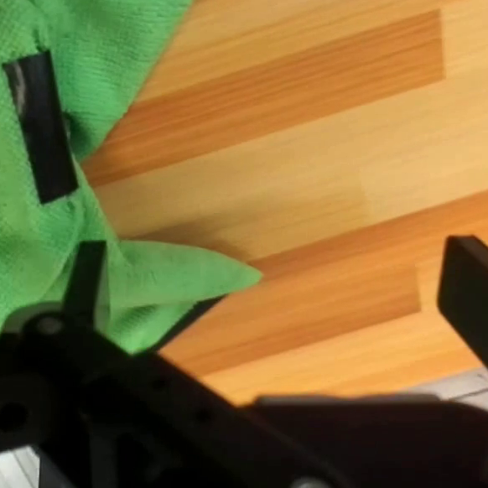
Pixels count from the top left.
The range from the camera to the black strip located at x=29, y=72 is 0.21 m.
The estimated length of the black strip located at x=29, y=72 is 0.05 m.
